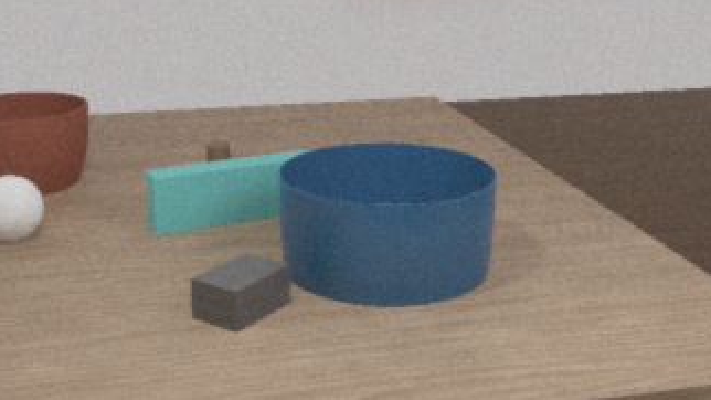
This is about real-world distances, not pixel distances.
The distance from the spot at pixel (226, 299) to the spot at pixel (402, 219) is 163 mm.
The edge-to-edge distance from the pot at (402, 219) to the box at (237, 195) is 74 mm.
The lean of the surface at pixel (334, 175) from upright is 1°.
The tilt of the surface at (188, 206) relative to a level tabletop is 90°.
